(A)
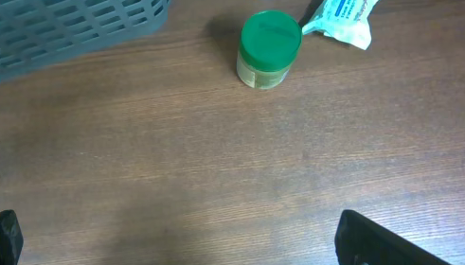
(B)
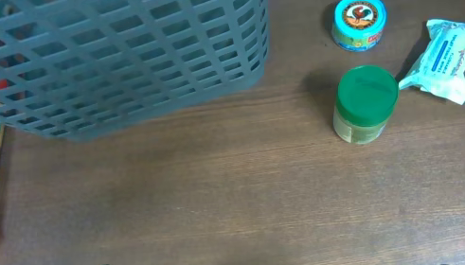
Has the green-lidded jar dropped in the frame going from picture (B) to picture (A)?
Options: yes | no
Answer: no
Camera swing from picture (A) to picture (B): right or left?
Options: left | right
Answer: left
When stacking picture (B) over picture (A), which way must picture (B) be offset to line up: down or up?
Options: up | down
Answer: up
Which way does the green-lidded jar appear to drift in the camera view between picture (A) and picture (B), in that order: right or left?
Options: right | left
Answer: right
